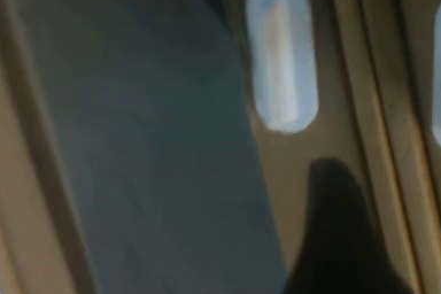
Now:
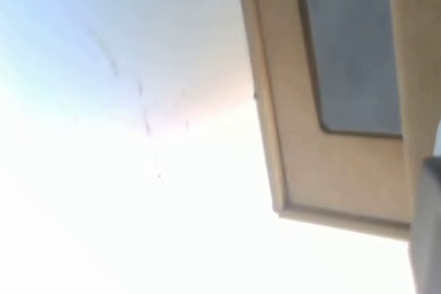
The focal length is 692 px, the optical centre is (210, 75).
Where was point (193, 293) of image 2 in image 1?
out of view
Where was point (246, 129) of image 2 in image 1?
out of view
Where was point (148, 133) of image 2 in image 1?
out of view
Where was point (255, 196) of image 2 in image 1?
out of view
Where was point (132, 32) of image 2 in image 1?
out of view
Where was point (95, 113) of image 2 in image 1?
out of view
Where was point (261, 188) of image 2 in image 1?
out of view
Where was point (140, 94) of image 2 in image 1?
out of view
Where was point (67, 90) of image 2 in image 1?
out of view
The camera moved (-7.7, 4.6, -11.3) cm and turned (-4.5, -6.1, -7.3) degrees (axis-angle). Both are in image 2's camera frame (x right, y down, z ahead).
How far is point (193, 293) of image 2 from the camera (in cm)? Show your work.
In image 1: out of view, so can't triangulate
Depth ≈ 32.8 cm
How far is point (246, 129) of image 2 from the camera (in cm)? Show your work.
In image 1: out of view, so can't triangulate
Depth ≈ 36.6 cm
